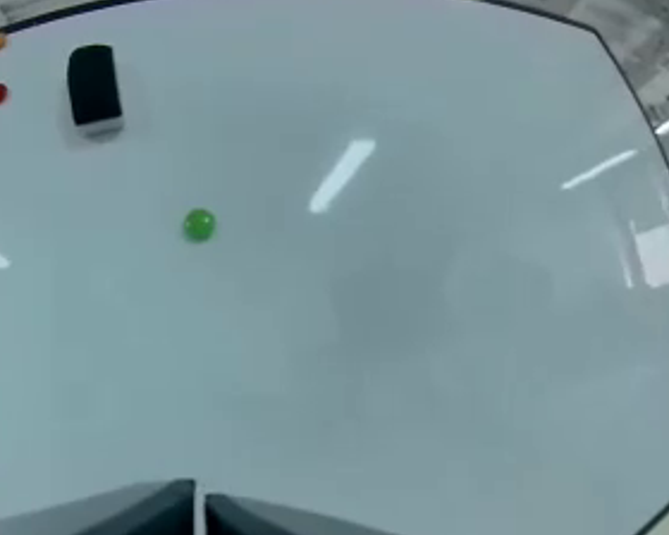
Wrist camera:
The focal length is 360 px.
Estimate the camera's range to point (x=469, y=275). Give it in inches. ~16.4 in
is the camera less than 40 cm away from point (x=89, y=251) yes
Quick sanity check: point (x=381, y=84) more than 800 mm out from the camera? no
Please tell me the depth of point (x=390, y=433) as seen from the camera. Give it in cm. ~34.2 cm
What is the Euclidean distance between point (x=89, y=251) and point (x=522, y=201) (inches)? ~20.1 in
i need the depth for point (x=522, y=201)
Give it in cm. ~47.6 cm
